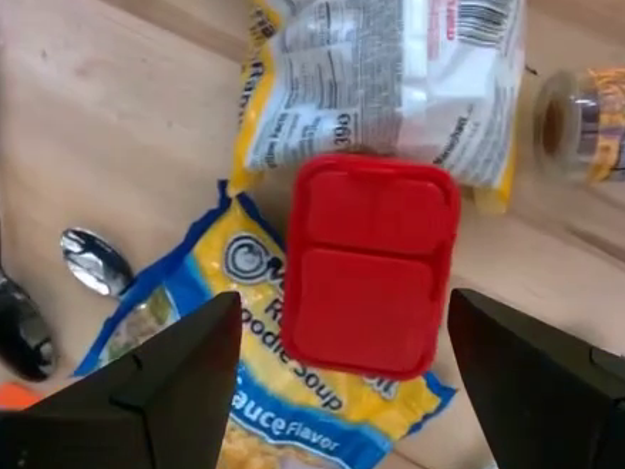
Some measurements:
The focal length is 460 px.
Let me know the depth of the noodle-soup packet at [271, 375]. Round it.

Roughly 0.19 meters from the viewpoint.

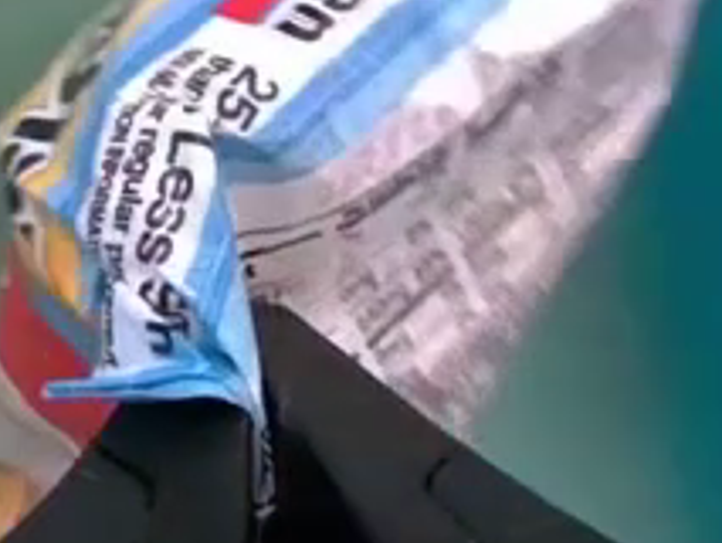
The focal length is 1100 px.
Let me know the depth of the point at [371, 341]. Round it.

Roughly 0.12 meters from the viewpoint.

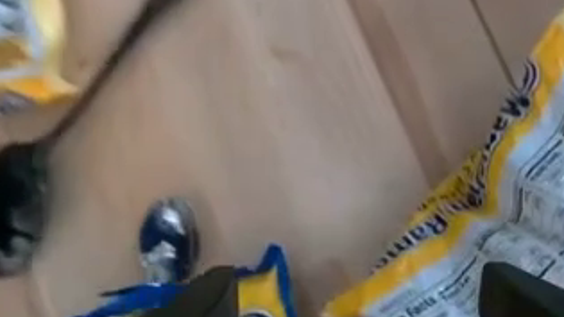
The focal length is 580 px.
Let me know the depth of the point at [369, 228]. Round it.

Roughly 0.23 meters from the viewpoint.

